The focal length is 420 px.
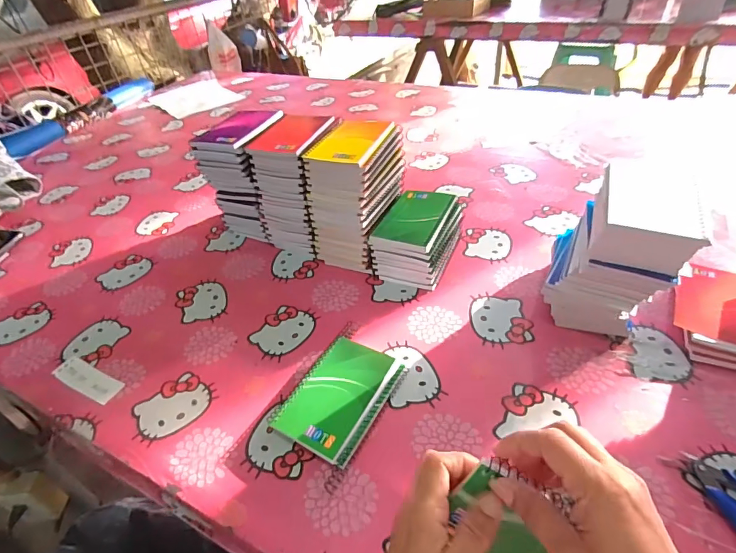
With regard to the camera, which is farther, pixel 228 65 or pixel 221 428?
pixel 228 65

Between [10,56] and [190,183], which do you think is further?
[10,56]

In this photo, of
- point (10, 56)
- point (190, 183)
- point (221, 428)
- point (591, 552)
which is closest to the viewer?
point (591, 552)

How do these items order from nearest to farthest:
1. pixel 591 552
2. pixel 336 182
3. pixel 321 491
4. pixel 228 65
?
pixel 591 552 → pixel 321 491 → pixel 336 182 → pixel 228 65

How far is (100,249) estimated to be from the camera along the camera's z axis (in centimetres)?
74.5

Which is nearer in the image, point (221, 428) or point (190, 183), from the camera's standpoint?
point (221, 428)

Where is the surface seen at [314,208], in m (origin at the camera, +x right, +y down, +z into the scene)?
(-0.076, -0.097, 0.603)

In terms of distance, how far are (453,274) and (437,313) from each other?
0.272 feet

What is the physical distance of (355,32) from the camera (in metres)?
2.254

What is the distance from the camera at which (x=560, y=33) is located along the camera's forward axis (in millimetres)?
1811

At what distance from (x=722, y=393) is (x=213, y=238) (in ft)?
2.378

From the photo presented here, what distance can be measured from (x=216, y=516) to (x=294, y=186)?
412mm

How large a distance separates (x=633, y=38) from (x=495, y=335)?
179.3 centimetres

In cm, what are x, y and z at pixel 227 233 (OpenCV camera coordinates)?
(-24.6, -7.5, 74.1)

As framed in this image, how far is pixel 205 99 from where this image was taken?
4.538 feet

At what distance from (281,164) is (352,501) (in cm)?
43.1

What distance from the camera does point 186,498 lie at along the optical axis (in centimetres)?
40.5

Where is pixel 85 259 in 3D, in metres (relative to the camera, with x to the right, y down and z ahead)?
(-0.488, -0.030, 0.731)

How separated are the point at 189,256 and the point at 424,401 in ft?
1.509

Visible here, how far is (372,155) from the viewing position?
0.545 meters

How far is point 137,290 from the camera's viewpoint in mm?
652

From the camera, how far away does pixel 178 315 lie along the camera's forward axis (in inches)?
23.51

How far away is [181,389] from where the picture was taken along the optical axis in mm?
501
